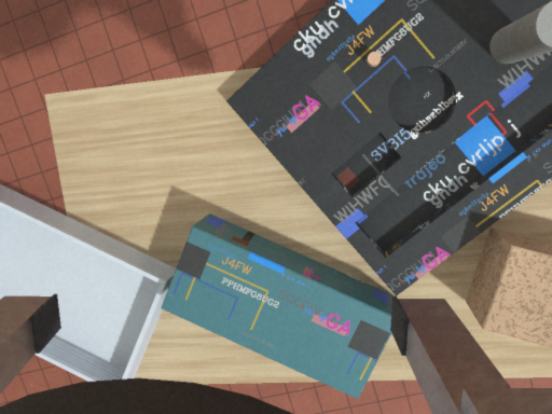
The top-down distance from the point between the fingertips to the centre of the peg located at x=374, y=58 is 4 in.
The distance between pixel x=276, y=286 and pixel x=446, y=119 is 5 in.
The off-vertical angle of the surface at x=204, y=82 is 90°.
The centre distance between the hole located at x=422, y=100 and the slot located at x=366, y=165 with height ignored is 2 in.
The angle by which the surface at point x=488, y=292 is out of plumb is 1°.
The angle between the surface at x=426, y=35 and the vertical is 90°.
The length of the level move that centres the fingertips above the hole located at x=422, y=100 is 4 in.
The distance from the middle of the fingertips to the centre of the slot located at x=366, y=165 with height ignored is 2 in.
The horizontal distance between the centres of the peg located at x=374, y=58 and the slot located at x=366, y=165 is 2 in.
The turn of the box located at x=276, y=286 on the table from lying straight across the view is 23°.
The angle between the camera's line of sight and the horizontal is 76°.
